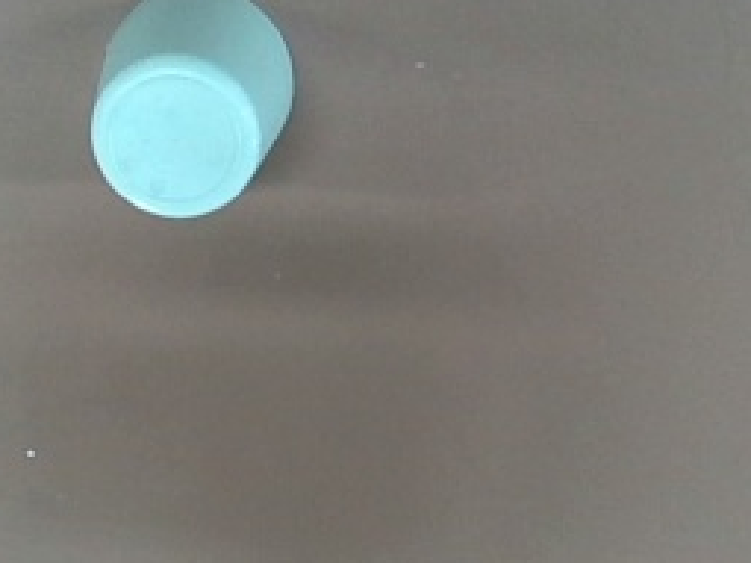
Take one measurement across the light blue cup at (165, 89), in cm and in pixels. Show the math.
True size ~ 6.1 cm
Opposite edges: (108, 60), (271, 142)
Size in the image = sqrt((271 - 108)**2 + (142 - 60)**2) = 182 px
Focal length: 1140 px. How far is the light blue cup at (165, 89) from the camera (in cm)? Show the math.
Distance from the camera = focal length * true size / size in the image = 1140 * 6.1 / 182 = 38.2 cm
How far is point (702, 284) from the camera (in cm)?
48.5
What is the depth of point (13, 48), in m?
0.450
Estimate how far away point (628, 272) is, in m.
0.484
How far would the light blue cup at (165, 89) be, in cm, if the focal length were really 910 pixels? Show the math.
Distance from the camera = focal length * true size / size in the image = 910 * 6.1 / 182 = 30.5 cm
